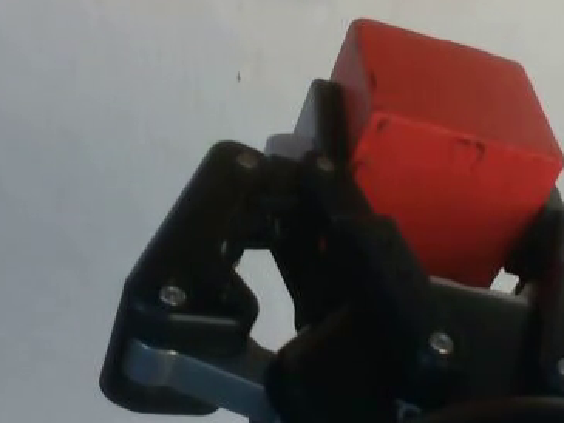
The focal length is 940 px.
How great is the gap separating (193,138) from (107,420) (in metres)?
0.252

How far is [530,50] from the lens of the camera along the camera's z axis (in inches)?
22.84

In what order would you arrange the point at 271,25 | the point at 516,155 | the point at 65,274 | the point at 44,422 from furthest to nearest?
the point at 44,422 > the point at 65,274 > the point at 271,25 > the point at 516,155

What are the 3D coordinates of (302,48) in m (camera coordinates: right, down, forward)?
(0.012, -0.096, 0.567)

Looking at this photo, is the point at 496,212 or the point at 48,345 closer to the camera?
the point at 496,212

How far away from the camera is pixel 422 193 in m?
0.195

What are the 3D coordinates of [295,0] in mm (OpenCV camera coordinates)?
(8, -121, 551)

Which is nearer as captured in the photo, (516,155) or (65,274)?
(516,155)

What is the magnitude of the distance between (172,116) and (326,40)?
0.344ft

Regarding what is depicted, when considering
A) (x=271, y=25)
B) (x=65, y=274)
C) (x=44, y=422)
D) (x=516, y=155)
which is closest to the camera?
(x=516, y=155)

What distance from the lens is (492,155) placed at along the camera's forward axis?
0.190 m

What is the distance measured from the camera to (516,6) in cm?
56.4

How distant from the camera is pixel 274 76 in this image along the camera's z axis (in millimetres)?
575

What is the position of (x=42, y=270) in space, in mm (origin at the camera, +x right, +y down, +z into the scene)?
(-161, 40, 636)

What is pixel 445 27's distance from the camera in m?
0.567

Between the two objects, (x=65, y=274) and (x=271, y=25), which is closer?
(x=271, y=25)

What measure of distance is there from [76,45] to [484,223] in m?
0.403

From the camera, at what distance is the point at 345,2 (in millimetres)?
554

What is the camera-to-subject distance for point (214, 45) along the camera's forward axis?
1.844 ft

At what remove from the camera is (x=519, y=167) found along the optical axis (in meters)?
0.192

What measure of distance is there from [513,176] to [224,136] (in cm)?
41.1

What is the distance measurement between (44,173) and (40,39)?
8.8 centimetres

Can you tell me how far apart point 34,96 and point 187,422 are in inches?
11.28
